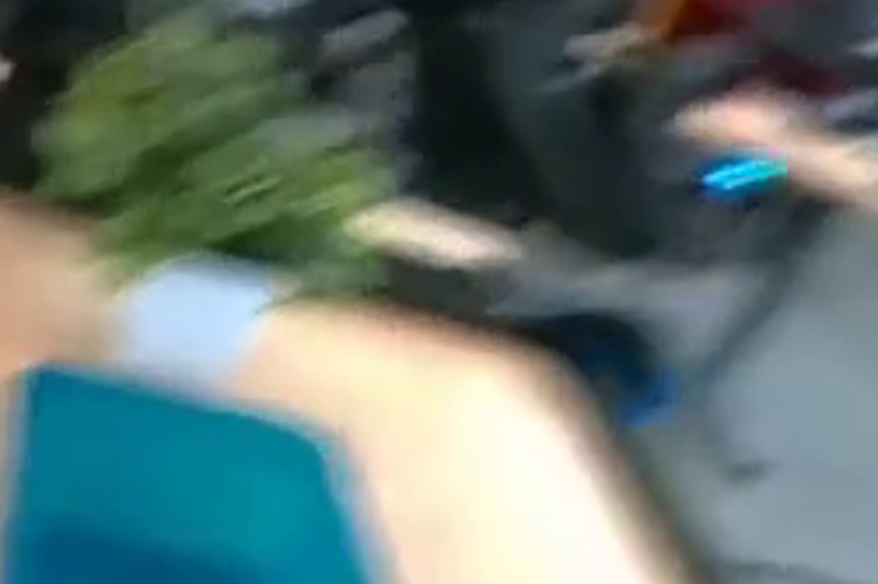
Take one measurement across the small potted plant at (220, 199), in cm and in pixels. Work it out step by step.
True size ≈ 13.0 cm
Edges: (134, 35), (272, 298)
Size in pixels = √((272 - 134)² + (298 - 35)²) = 297 px
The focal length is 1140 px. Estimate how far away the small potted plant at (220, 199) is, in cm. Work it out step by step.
Distance from the camera = focal length × true size / size in pixels = 1140 × 13.0 / 297 = 49.9 cm
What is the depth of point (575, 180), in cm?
37.1
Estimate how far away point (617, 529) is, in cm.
62.7
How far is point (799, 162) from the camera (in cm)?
253.6
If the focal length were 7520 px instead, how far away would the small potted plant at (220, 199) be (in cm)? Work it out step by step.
Distance from the camera = focal length × true size / size in pixels = 7520 × 13.0 / 297 = 329.2 cm
